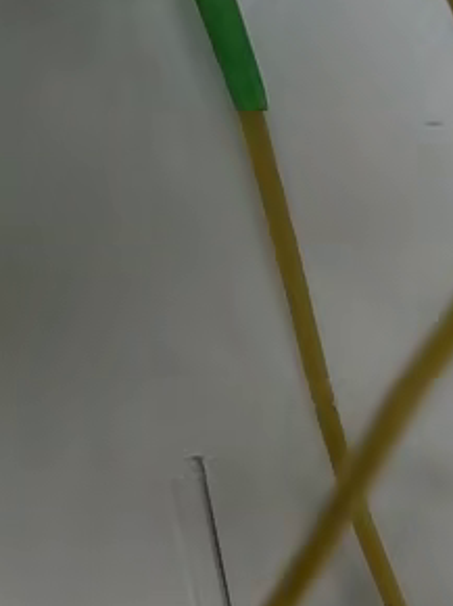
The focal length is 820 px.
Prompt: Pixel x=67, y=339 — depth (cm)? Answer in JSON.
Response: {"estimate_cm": 11.3}

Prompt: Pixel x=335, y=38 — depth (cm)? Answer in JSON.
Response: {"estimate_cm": 10.9}

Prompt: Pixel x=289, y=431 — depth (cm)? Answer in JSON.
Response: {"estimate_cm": 11.5}

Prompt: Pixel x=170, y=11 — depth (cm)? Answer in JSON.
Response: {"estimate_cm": 10.8}

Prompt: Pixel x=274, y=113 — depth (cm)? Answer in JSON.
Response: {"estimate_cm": 11.1}

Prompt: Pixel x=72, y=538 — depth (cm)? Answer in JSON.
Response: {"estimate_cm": 11.5}

